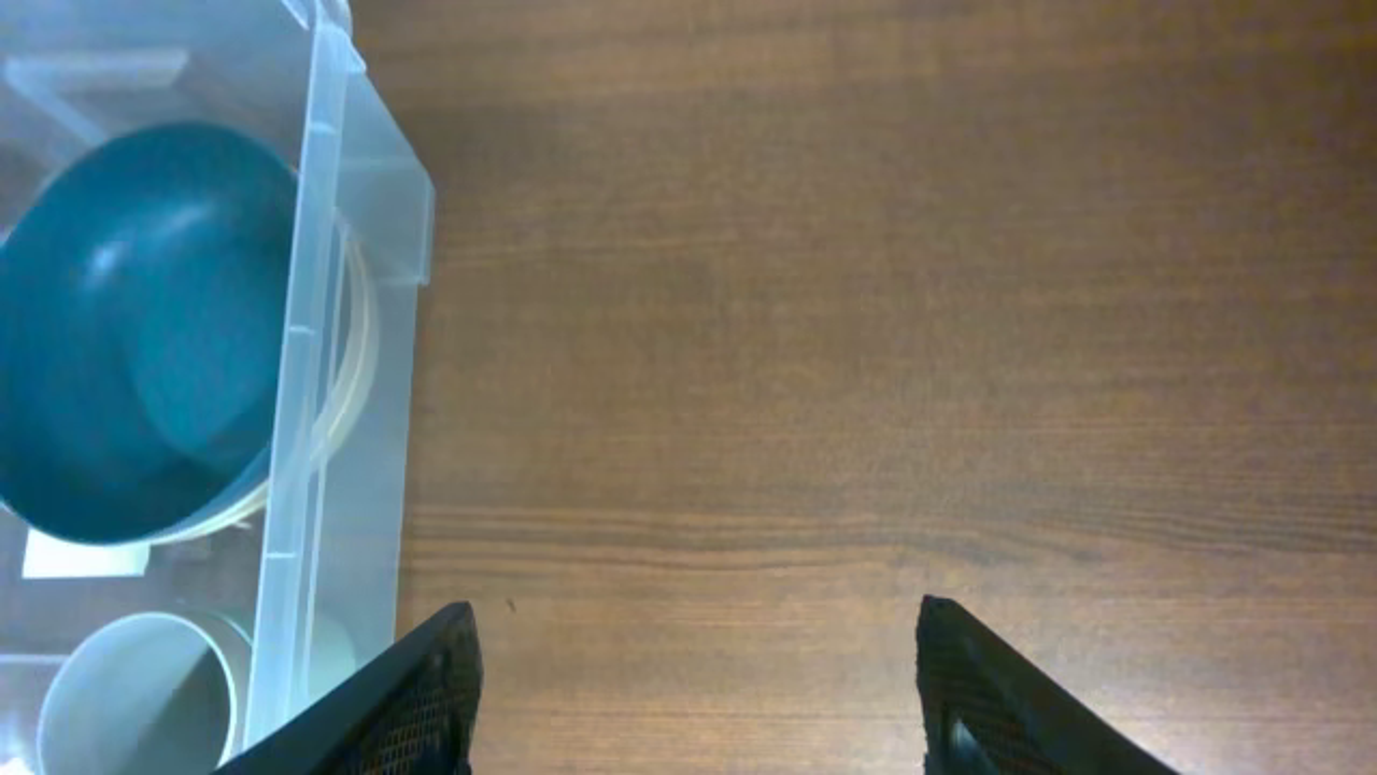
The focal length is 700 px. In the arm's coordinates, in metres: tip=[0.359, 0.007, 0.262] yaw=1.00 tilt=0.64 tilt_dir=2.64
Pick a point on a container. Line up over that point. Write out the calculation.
Container: at (117, 65)
Spot straight below the gripper: (713, 561)
Error right in the picture: about -0.274 m
Error up in the picture: about 0.226 m
Picture right, in the arm's axes = (cos(yaw), sin(yaw)) = (cos(1.00), sin(1.00)) = (0.540, 0.841)
Picture up, in the arm's axes = (-sin(yaw), cos(yaw)) = (-0.841, 0.540)
Move = error right * picture right + error up * picture up = -0.274 * (0.540, 0.841) + 0.226 * (-0.841, 0.540) = (-0.338, -0.108) m
Target = tip + move = (0.359, 0.007) + (-0.338, -0.108) = (0.021, -0.101) m
Length of the move = sqrt((-0.338)^2 + (-0.108)^2) = 0.355 m
Lined up to begin with (within 0.02 m)? 0.355 >= 0.02, so no
